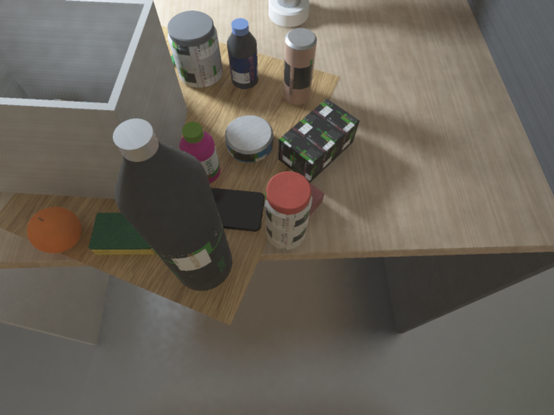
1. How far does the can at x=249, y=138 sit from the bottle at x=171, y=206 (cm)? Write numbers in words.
thirty-three centimetres
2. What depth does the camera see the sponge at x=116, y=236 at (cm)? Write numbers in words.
fifty-four centimetres
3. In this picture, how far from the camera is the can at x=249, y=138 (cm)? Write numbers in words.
sixty-two centimetres
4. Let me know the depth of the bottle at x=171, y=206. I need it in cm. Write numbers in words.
thirty-two centimetres
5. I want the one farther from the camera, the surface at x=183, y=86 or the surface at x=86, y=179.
the surface at x=183, y=86
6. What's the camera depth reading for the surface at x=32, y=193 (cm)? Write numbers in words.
sixty centimetres
